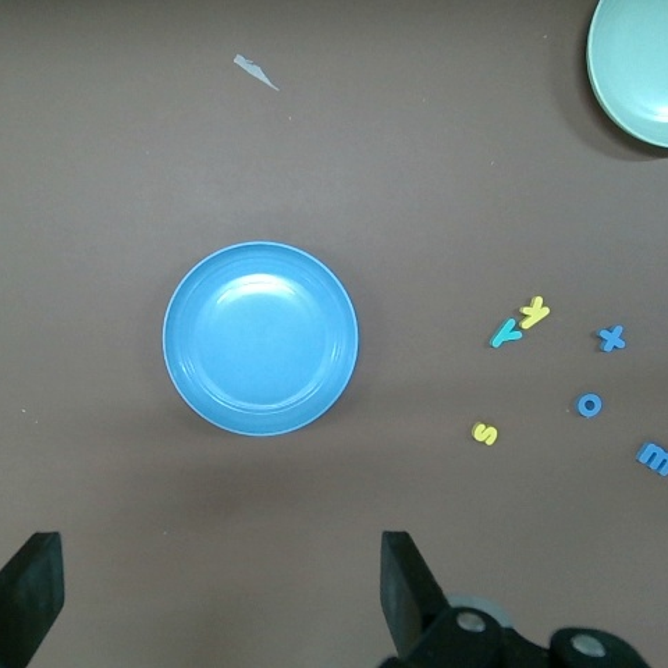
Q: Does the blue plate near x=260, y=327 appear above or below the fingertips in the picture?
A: above
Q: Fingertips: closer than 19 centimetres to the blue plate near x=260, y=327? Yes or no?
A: no
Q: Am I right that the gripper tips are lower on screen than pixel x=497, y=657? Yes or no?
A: no
